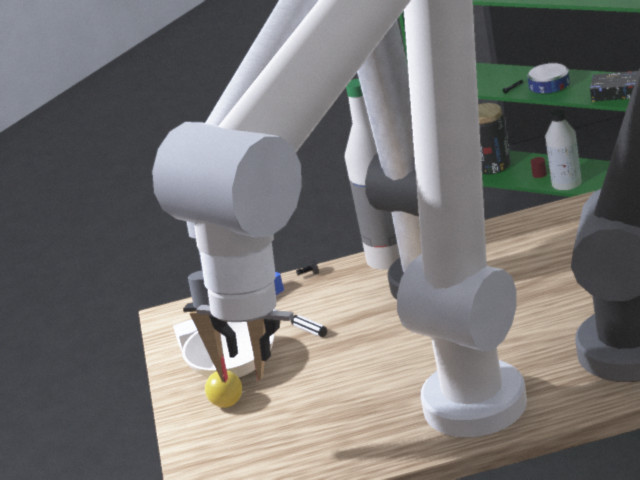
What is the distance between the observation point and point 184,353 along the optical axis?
2133mm

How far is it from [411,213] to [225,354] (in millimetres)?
341

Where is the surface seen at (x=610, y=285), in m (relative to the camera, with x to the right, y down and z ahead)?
(0.367, 0.057, 1.880)

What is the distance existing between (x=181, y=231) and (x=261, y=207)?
2.833 meters

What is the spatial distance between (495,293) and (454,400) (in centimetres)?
16.4

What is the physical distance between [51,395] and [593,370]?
1.998 metres

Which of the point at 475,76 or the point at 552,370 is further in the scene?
the point at 552,370

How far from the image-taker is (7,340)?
12.928 feet

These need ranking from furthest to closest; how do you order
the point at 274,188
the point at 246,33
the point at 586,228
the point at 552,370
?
the point at 246,33
the point at 552,370
the point at 586,228
the point at 274,188

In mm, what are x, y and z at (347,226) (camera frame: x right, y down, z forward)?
(76, -37, 4125)

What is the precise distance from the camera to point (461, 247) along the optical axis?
1807 mm

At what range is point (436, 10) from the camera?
1.699 metres

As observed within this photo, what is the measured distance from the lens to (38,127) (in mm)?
5202

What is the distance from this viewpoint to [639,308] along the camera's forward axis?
1915mm

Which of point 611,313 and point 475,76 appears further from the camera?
point 611,313

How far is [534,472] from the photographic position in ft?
9.991

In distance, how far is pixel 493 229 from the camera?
2.356 metres
